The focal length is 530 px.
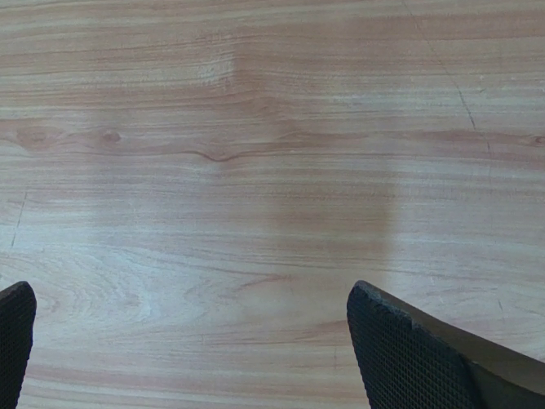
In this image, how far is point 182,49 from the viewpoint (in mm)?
274

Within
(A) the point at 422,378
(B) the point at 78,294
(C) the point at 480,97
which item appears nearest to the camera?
(A) the point at 422,378

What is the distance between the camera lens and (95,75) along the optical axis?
280 millimetres

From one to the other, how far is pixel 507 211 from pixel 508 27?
0.275 feet

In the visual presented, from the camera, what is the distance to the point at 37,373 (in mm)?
289

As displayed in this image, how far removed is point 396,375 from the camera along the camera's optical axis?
0.390ft

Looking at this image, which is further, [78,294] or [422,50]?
[78,294]

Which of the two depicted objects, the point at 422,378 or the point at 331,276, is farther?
the point at 331,276

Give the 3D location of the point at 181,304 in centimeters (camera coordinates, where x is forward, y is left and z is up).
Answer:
(27.9, 5.0, -5.4)

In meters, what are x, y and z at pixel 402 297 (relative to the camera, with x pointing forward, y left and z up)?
(0.267, -0.062, -0.046)

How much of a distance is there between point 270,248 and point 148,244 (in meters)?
0.066

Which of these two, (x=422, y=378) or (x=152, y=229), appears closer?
(x=422, y=378)

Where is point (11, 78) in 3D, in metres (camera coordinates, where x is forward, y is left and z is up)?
(0.285, 0.148, 0.072)

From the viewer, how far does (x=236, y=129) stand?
273mm

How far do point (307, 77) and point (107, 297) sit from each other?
0.520 feet

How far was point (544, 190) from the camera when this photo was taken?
26.0 cm

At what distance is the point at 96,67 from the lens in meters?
0.279

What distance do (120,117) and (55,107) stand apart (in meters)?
0.039

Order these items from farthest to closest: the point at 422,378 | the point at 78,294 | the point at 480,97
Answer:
the point at 78,294, the point at 480,97, the point at 422,378

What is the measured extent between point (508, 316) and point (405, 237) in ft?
0.195

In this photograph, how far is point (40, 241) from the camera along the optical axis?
28.6 cm

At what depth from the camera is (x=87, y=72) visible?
11.02 inches

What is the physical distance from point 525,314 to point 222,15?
206 millimetres
